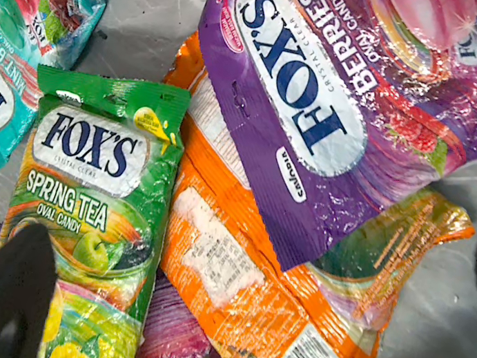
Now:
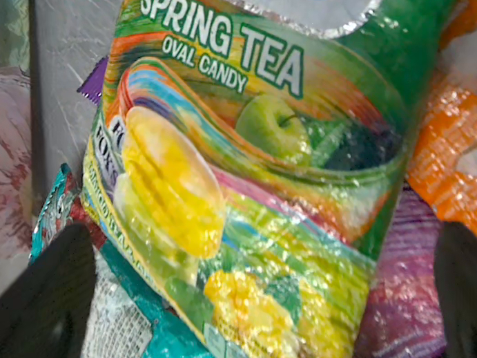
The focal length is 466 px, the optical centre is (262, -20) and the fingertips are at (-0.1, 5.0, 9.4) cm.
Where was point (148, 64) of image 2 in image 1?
[28, 222]
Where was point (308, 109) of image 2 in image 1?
[108, 237]
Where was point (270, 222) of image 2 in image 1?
[85, 306]
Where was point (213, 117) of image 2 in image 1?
[62, 250]
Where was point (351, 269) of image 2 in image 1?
[125, 327]
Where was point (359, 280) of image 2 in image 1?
[130, 333]
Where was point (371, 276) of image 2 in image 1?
[138, 331]
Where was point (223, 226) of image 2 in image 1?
[61, 316]
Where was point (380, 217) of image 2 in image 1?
[140, 293]
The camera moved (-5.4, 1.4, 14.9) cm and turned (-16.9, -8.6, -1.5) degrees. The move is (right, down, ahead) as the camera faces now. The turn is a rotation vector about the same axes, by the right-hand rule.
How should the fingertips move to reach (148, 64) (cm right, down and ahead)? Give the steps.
Same point in image 1: (28, 222)
Lens distortion: small, but non-square pixels can throw off triangulation
Depth by eye ≈ 15.7 cm
Right of the camera ≈ -3.8 cm
Down from the camera ≈ 2.6 cm
From the fingertips = (right, down, depth) − fingertips = (-3.8, 2.6, 15.7) − (-0.1, 5.0, 9.4) = (-3.7, -2.4, 6.3) cm
Would closing now pinch that exact spot? no
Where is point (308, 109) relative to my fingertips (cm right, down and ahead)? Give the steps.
Same point in image 1: (108, 237)
Lens distortion: small
With the camera's turn undone = (108, 237) rotated by (16.9, 8.6, 1.5) degrees = (190, 71)
Shift in x = 190 − 308 = -118 px
Pixels from centre = 190 − 262 = -72 px
Depth = (focal length × move right − pixels from centre × move ahead) ÷ shift = (466 × (-5.4) − (-72) × 14.9) ÷ (-118) = (-2516.4 − (-1072.8)) ÷ (-118) = -1443.6 ÷ (-118) = 12.2 cm
Right of the camera ≈ 1.2 cm
Down from the camera ≈ 3.2 cm
From the fingertips = (right, down, depth) − fingertips = (1.2, 3.2, 12.2) − (-0.1, 5.0, 9.4) = (1.3, -1.8, 2.8) cm
Would closing now pinch that exact spot? no
